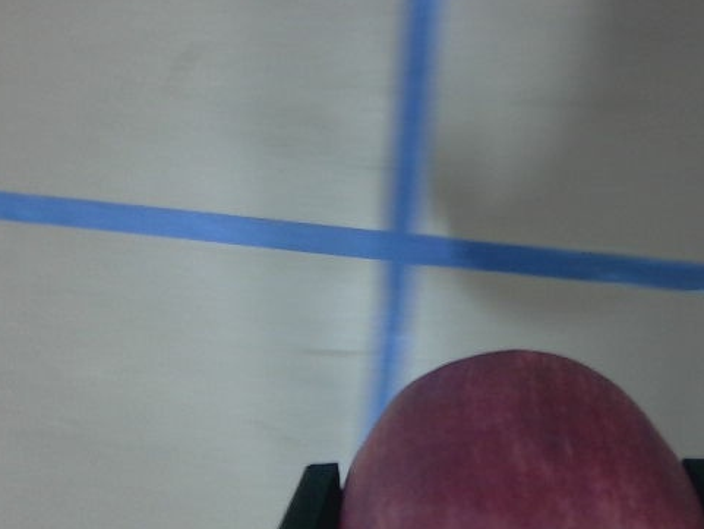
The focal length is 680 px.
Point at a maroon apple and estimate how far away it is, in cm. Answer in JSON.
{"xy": [511, 474], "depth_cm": 13.4}
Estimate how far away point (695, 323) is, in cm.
22.7
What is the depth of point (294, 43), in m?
0.203
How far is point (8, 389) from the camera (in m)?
0.252
